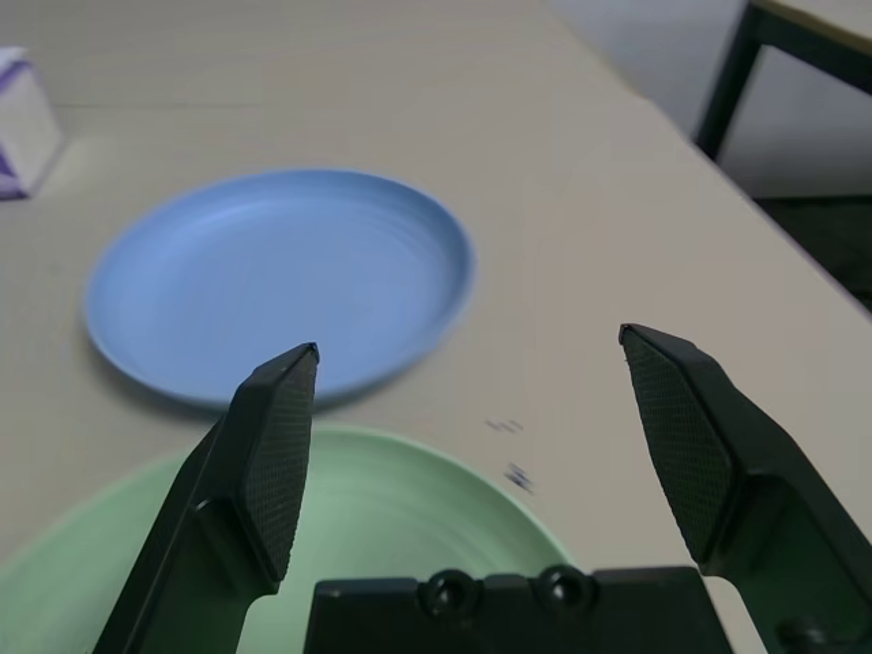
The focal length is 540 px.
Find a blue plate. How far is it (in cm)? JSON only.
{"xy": [274, 279], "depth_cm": 29.6}
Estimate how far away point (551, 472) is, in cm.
22.2
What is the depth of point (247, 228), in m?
0.328
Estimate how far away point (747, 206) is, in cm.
39.2
